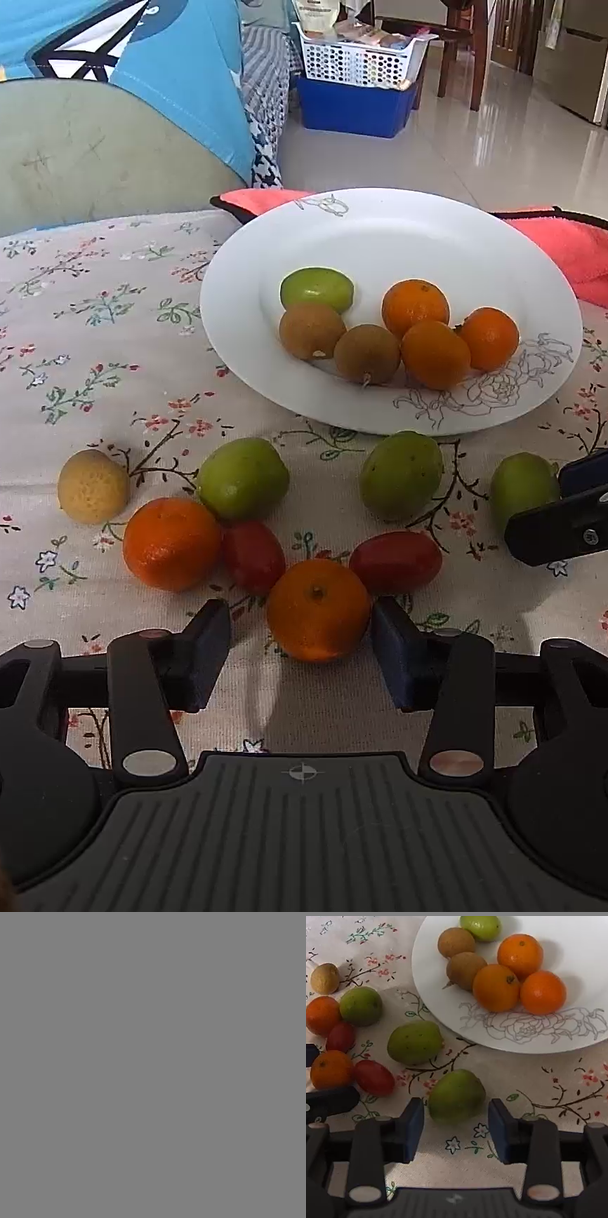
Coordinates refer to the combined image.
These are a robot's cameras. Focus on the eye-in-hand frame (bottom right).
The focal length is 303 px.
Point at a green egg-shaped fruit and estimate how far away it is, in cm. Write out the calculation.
Pixel: (456, 1096)
Edge pixels: (443, 1075), (466, 1120)
Size in pixels = √((466 − 443)² + (1120 − 1075)²) = 51 px
Actual size ≈ 2.8 cm
Distance = focal length × actual size / size in pixels = 303 × 2.8 / 51 = 16.6 cm
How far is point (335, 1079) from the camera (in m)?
0.186
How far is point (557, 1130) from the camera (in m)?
0.086
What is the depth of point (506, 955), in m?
0.200
